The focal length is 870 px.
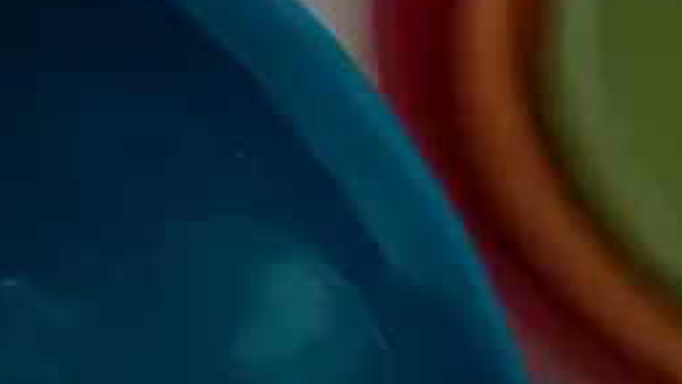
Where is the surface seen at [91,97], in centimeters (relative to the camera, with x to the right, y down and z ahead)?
(-3.6, -1.4, 13.3)

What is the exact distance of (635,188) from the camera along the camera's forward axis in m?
0.196

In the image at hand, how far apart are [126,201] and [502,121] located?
0.106m

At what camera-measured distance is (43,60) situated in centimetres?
13.1

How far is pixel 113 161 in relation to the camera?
139 millimetres

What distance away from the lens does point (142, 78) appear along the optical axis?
0.419ft

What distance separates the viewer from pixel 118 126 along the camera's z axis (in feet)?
0.444

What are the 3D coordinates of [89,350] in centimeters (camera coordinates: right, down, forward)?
(-4.2, 2.7, 15.0)

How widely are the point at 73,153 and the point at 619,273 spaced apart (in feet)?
0.391

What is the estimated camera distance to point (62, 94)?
5.31 inches

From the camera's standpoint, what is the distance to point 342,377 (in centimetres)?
12.9

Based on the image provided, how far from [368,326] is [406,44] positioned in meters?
0.119

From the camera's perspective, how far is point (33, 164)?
14.3cm

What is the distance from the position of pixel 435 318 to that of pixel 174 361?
7.9 centimetres

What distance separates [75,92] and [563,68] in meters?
0.125

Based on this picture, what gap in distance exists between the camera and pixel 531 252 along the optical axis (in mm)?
201

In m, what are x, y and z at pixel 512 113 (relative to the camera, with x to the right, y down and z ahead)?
(0.043, -0.019, 0.215)

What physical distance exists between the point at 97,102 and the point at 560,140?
11.9 centimetres
